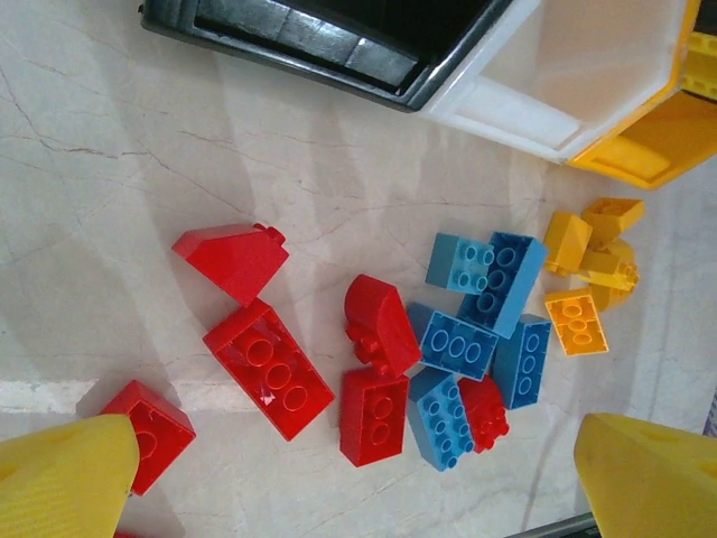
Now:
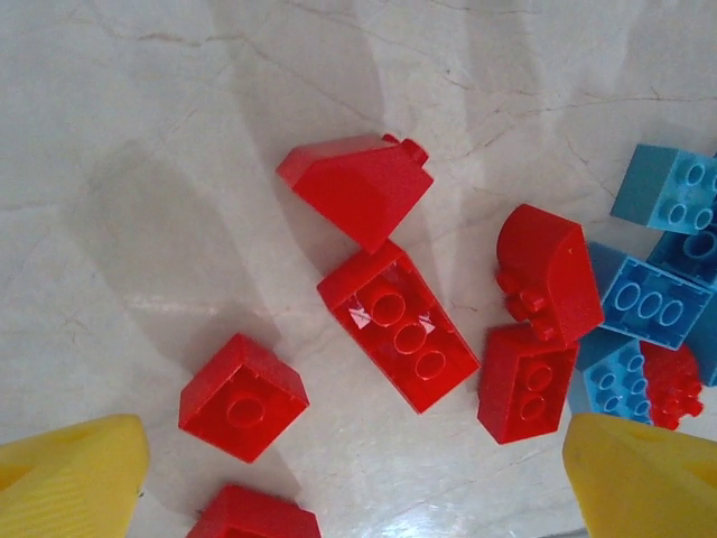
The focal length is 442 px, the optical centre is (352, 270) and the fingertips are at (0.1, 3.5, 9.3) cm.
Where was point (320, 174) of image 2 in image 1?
[205, 250]
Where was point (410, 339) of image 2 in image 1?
[278, 376]
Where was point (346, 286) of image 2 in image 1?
[226, 335]
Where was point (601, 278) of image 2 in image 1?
[419, 327]
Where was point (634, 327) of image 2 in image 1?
[449, 364]
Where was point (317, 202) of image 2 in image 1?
[205, 270]
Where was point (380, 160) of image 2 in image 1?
[250, 241]
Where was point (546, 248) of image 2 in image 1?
[375, 304]
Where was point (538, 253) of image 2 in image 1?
[370, 309]
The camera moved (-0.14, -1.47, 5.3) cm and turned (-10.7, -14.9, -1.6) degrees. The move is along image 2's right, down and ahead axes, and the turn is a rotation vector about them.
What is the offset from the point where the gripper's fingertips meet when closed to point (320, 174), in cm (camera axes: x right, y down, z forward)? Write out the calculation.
Match in image 1: (205, 250)
Lens distortion: small
With the camera's turn undone = (205, 250) rotated by (10.7, 14.9, 1.6) degrees = (325, 166)
Shift in y = 166 - 174 = -8 px, too small to triangulate
Depth by eye: about 11.9 cm
Right of the camera = (x - centre x) * depth / focal length = (320 - 352) * 11.9 / 442 = -0.9 cm
Down from the camera = (y - centre y) * depth / focal length = (174 - 270) * 11.9 / 442 = -2.6 cm
From the fingertips = (right, down, depth) - fingertips = (-0.9, -2.6, 11.9) - (0.1, 3.5, 9.3) = (-1.0, -6.1, 2.6) cm
Between the fingers? no
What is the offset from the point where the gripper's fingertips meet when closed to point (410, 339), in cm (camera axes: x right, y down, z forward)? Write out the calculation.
Match in image 1: (278, 376)
Lens distortion: small
With the camera's turn undone = (278, 376) rotated by (10.7, 14.9, 1.6) degrees = (393, 290)
Shift in y = 290 - 339 = -49 px
Pixels from centre = 290 - 270 = 20 px
Depth = (focal length * move down - pixels from centre * move ahead) / shift = (442 * (-1.47) - 20 * 5.3) / (-49) = (-649.74 - 106) / (-49) = -755.74 / (-49) = 15.4 cm
Right of the camera = (x - centre x) * depth / focal length = (410 - 352) * 15.4 / 442 = 2.0 cm
Down from the camera = (y - centre y) * depth / focal length = (339 - 270) * 15.4 / 442 = 2.4 cm
From the fingertips = (right, down, depth) - fingertips = (2.0, 2.4, 15.4) - (0.1, 3.5, 9.3) = (1.9, -1.1, 6.1) cm
Between the fingers? no
